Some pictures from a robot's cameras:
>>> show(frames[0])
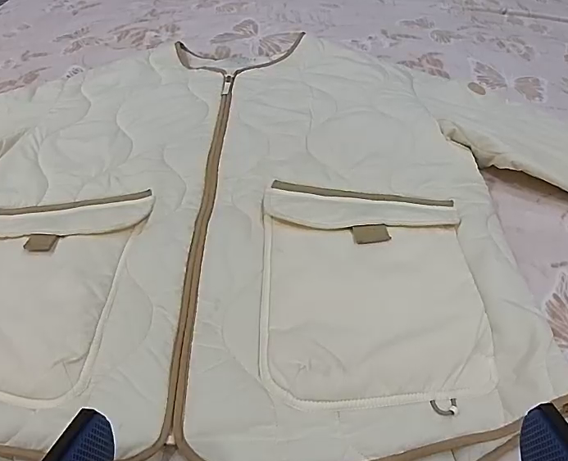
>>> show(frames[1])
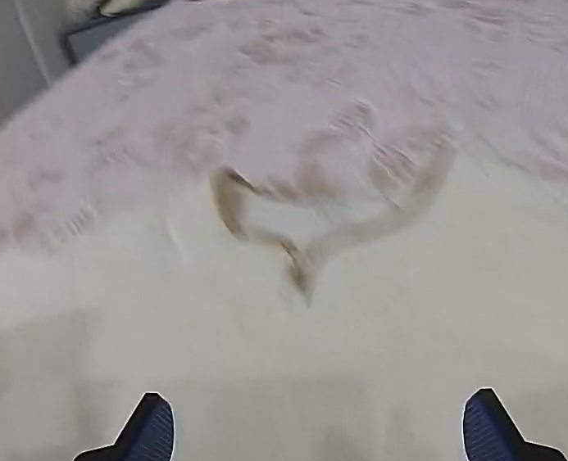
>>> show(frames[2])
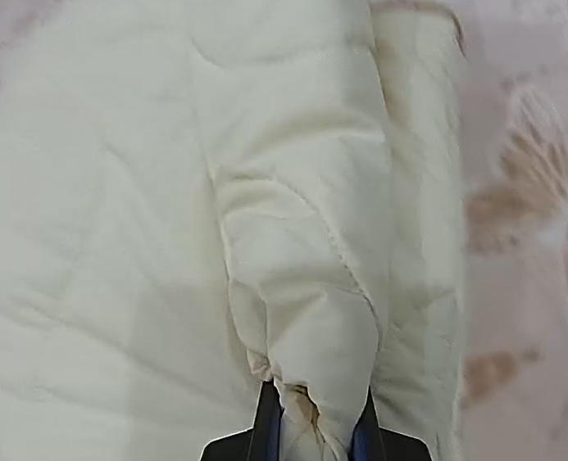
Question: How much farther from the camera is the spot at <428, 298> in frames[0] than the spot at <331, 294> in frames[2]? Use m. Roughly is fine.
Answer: 0.22

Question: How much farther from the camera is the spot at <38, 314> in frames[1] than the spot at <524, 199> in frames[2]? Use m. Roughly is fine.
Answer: 0.12

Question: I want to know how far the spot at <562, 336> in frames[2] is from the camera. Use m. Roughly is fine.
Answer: 0.18

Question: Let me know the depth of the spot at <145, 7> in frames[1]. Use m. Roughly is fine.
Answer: 1.53

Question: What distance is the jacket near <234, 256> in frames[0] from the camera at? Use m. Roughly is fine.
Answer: 0.38

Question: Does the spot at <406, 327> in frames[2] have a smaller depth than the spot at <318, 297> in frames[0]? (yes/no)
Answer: yes

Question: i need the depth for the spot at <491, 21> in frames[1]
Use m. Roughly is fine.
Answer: 0.67

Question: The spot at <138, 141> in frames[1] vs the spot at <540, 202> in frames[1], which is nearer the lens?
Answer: spot at <540, 202> in frames[1]

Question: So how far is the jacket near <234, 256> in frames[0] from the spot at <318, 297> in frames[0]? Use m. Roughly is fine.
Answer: 0.07

